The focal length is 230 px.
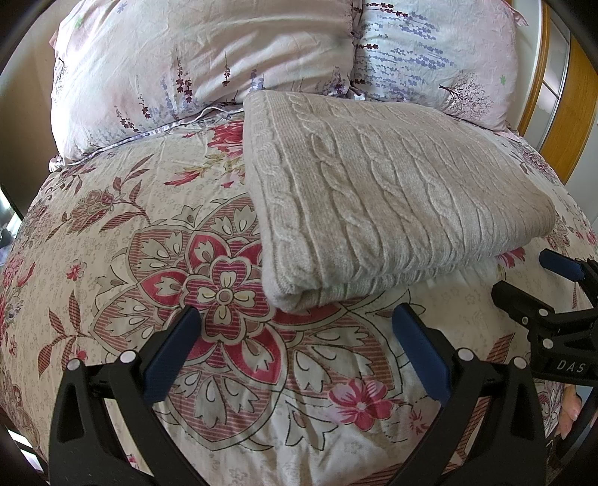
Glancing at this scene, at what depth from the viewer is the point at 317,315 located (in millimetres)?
108

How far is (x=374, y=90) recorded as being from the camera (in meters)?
0.28

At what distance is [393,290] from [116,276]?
0.17 meters

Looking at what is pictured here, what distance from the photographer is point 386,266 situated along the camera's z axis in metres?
0.09

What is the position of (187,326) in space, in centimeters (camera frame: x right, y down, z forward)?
(-4.9, 3.7, 8.9)

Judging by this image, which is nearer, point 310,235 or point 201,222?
point 310,235

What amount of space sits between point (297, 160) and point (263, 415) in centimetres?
11.9

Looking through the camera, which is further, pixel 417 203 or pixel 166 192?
pixel 166 192

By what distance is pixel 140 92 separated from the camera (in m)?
0.19

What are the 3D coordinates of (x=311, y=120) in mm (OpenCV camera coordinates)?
(8, -75, 124)

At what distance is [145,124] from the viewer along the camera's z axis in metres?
0.23

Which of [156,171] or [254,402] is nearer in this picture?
[254,402]

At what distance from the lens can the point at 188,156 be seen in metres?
0.20

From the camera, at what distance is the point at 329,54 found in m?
0.22

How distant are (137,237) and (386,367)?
178 millimetres

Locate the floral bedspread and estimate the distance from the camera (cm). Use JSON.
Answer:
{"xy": [224, 292], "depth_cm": 11.5}

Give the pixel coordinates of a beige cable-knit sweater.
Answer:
(392,194)

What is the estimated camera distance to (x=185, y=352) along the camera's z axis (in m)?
0.08

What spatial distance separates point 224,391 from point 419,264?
10.5cm
